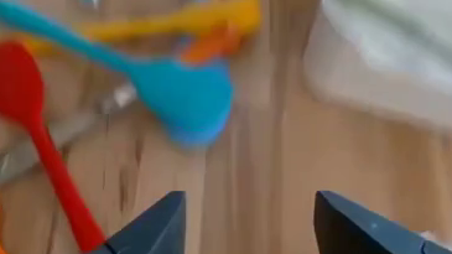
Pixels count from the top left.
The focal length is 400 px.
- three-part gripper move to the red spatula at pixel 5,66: left by 0.156 m, then up by 0.004 m, then forward by 0.175 m
